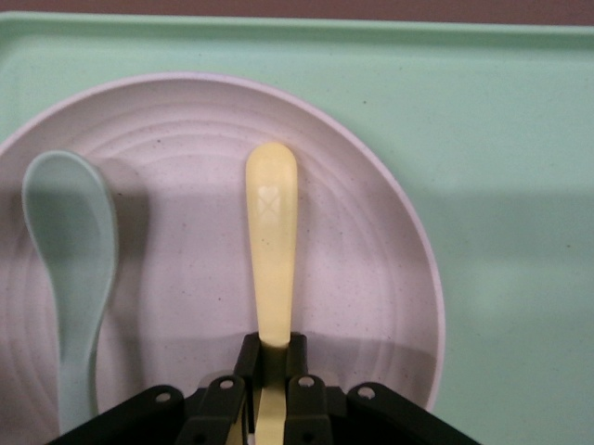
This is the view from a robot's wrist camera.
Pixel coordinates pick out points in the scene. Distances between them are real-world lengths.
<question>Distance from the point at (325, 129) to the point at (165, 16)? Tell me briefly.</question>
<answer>8.3 centimetres or so.</answer>
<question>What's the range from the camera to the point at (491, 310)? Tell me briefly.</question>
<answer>16.2 centimetres or so.</answer>
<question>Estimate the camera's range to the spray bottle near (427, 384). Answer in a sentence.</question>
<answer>This image doesn't seem to have a spray bottle in it.</answer>
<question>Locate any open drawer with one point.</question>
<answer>I can't tell, because I don't see any open drawer.</answer>
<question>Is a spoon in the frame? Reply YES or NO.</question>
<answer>YES</answer>
